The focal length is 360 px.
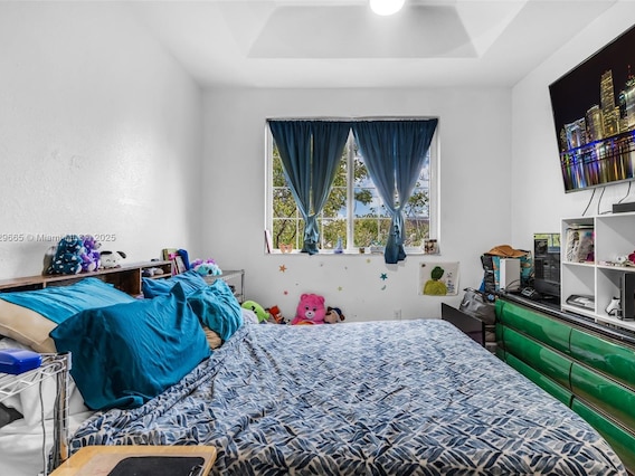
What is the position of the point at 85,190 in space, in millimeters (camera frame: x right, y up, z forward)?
(-1311, 269, 2072)

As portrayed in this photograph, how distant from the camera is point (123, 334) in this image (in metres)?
1.35

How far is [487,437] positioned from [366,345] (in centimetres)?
102

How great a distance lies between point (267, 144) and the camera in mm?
3928

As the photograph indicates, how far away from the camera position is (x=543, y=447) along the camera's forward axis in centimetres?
107

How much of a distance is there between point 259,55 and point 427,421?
3.06 meters

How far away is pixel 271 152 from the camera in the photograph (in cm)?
395

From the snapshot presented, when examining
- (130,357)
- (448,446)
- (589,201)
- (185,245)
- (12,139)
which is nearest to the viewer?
(448,446)

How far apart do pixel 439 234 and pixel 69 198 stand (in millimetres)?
3199

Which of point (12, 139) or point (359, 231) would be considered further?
point (359, 231)

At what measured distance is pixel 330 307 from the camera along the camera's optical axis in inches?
148

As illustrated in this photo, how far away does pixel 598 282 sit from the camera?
7.34 ft

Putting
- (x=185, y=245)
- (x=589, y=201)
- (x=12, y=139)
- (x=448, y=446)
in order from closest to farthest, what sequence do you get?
(x=448, y=446) → (x=12, y=139) → (x=589, y=201) → (x=185, y=245)

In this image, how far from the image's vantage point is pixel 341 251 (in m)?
3.82

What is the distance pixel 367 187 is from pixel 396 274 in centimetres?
100

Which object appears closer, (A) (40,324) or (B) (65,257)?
(A) (40,324)

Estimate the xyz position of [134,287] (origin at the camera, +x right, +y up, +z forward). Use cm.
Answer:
(-111, -30, 223)

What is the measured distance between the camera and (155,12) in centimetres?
257

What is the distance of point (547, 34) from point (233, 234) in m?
3.30

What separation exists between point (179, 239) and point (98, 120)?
1328 mm

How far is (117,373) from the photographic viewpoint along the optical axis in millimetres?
1310

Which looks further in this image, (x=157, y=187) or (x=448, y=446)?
(x=157, y=187)

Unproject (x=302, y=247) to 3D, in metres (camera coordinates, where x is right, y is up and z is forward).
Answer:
(-0.16, -0.10, 3.90)
